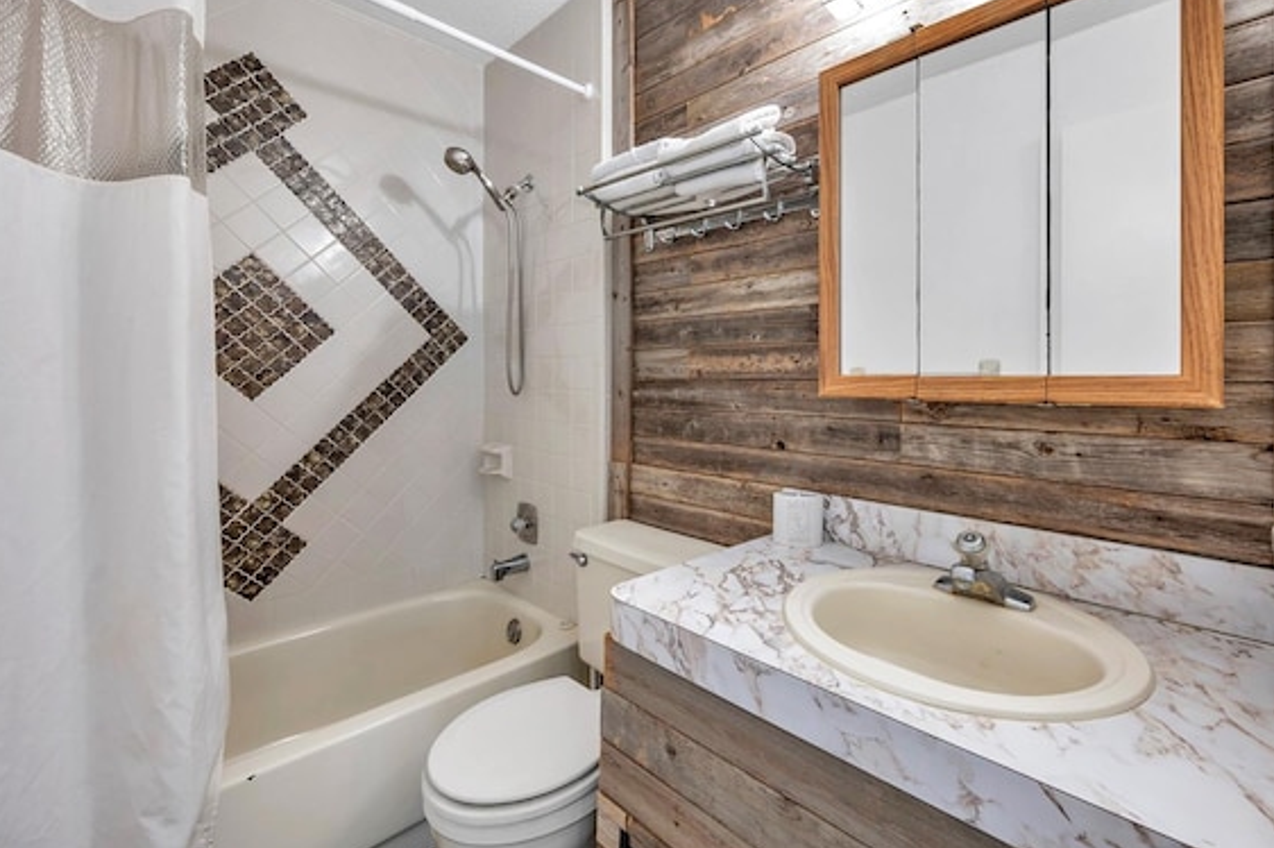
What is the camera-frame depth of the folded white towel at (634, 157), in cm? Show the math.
Edge pixels: (591, 180), (689, 138)
Actual size across the view ≈ 25.5 cm
Size in the image = √((689 − 591)² + (180 − 138)²) = 107 px
Focal length ≈ 570 px
Distance = focal length × actual size ÷ size in the image = 570 × 25.5 ÷ 107 = 135.8 cm
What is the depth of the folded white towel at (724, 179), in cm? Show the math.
Edge pixels: (678, 196), (764, 170)
Actual size across the view ≈ 20.2 cm
Size in the image = √((764 − 678)² + (196 − 170)²) = 90 px
Distance = focal length × actual size ÷ size in the image = 570 × 20.2 ÷ 90 = 127.9 cm
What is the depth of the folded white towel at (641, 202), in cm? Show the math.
Edge pixels: (615, 210), (676, 195)
Actual size across the view ≈ 16.3 cm
Size in the image = √((676 − 615)² + (210 − 195)²) = 63 px
Distance = focal length × actual size ÷ size in the image = 570 × 16.3 ÷ 63 = 147.5 cm
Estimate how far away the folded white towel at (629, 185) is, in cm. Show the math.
Edge pixels: (594, 195), (664, 178)
Actual size across the view ≈ 17.7 cm
Size in the image = √((664 − 594)² + (195 − 178)²) = 72 px
Distance = focal length × actual size ÷ size in the image = 570 × 17.7 ÷ 72 = 140.1 cm
